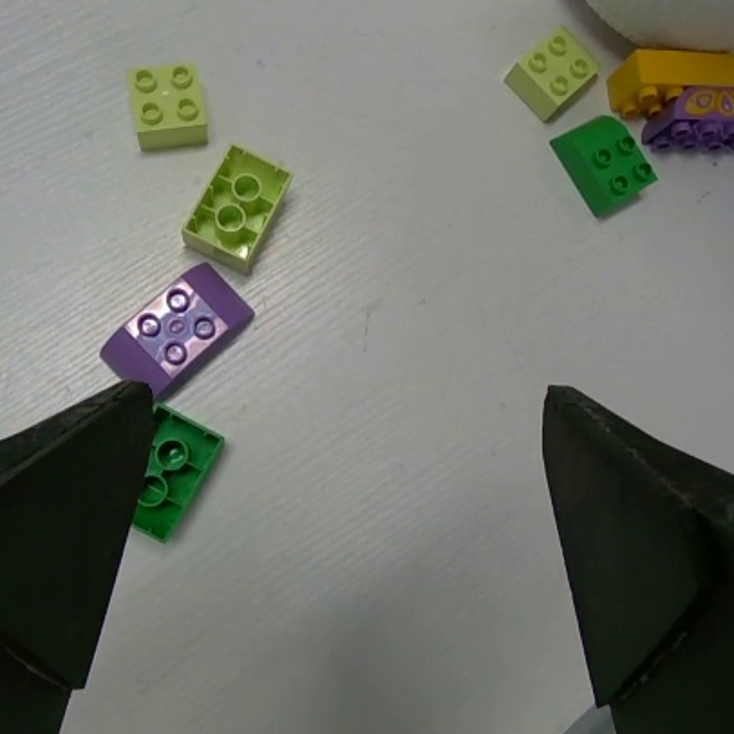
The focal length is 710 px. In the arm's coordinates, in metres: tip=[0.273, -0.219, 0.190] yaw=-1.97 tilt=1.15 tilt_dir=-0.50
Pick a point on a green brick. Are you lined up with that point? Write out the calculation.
Green brick: at (602, 158)
Where the gripper would land if it went straight down: (273, 453)
Gap right in the image ≈ 0.160 m
Gap up in the image ≈ 0.149 m
Image right, in the arm's axes = (cos(yaw), sin(yaw)) = (cos(-1.97), sin(-1.97)) = (-0.389, -0.921)
Image up, in the arm's axes = (-sin(yaw), cos(yaw)) = (0.921, -0.389)
Move = gap right × image right + gap up × image up = 0.160 × (-0.389, -0.921) + 0.149 × (0.921, -0.389) = (0.075, -0.205) m
Target = tip + move = (0.273, -0.219) + (0.075, -0.205) = (0.348, -0.424) m
Distance to move = √(0.075² + (-0.205)²) = 0.218 m
Lined up (within 0.02 m)? 0.218 ≥ 0.02, so no
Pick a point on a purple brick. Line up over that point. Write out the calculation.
Purple brick: at (172, 337)
Where the gripper would land if it went straight down: (273, 453)
Gap right in the image ≈ -0.045 m
Gap up in the image ≈ 0.046 m
Image right, in the arm's axes = (cos(yaw), sin(yaw)) = (cos(-1.97), sin(-1.97)) = (-0.389, -0.921)
Image up, in the arm's axes = (-sin(yaw), cos(yaw)) = (0.921, -0.389)
Move = gap right × image right + gap up × image up = -0.045 × (-0.389, -0.921) + 0.046 × (0.921, -0.389) = (0.060, 0.024) m
Target = tip + move = (0.273, -0.219) + (0.060, 0.024) = (0.333, -0.195) m
Distance to move = √(0.060² + 0.024²) = 0.065 m
Lined up before the move (within 0.02 m)? 0.065 ≥ 0.02, so no
